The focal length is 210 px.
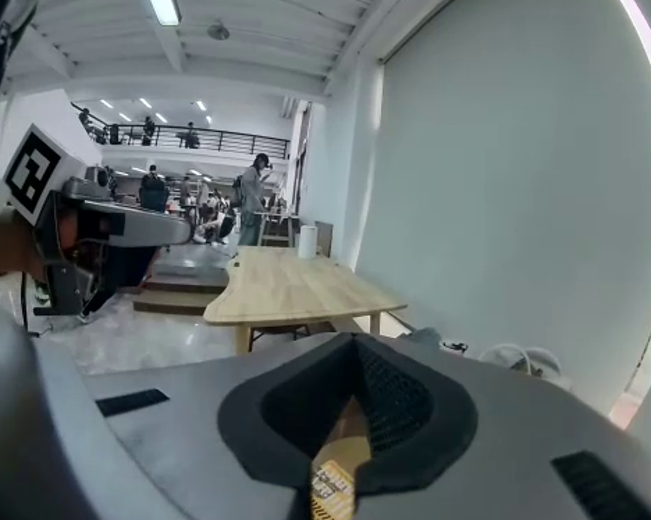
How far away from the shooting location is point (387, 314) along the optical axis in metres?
1.45

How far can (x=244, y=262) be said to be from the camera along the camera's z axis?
1.34 meters

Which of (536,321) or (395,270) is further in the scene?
(395,270)

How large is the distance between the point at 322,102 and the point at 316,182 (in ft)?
3.69

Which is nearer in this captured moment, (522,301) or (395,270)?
(522,301)

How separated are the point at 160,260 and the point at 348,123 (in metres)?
3.00

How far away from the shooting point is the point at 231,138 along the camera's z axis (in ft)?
14.27

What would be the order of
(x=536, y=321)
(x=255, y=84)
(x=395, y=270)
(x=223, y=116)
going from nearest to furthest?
(x=536, y=321), (x=395, y=270), (x=255, y=84), (x=223, y=116)

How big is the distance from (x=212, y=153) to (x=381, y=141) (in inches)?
176.90

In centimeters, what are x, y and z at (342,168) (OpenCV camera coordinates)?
(14.1, -79.4, 172.9)

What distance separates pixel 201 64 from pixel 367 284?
3111 millimetres

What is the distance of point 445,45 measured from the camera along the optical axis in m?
0.72

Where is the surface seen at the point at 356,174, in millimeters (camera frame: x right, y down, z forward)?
(244, -687, 1592)

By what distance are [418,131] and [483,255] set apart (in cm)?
84.5

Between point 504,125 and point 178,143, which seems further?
point 178,143

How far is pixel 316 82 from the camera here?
7.271 feet

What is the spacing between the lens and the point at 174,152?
4061 mm

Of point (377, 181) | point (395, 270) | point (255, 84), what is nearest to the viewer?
point (395, 270)

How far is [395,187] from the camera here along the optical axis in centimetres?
131.2

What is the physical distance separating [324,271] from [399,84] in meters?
1.47

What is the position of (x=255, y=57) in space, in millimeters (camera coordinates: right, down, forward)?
(-931, -2355, 1826)

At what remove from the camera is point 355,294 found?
0.99m

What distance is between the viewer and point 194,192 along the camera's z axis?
14.757ft
